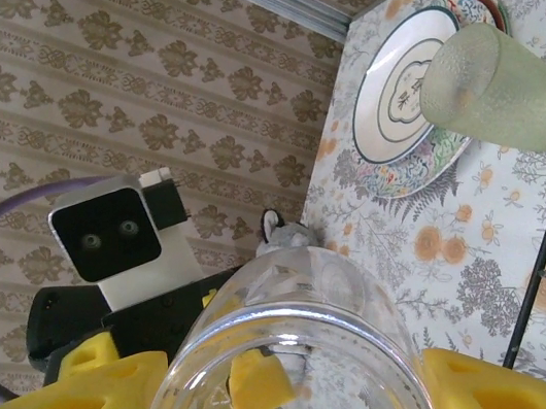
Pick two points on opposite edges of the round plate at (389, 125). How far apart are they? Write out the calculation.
Actual size: about 19.7 cm
Opposite edges: (381, 163), (420, 10)
Size in the image = sqrt((420 - 381)^2 + (163 - 10)^2) = 158 px
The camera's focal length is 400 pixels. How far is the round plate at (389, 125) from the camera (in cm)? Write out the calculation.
Distance from the camera = focal length * actual size / size in the image = 400 * 19.7 / 158 = 49.9 cm
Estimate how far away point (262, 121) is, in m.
0.818
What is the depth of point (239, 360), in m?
0.076
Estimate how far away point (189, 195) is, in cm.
78.0
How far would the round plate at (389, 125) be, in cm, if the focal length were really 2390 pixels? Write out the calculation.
Distance from the camera = focal length * actual size / size in the image = 2390 * 19.7 / 158 = 298.0 cm
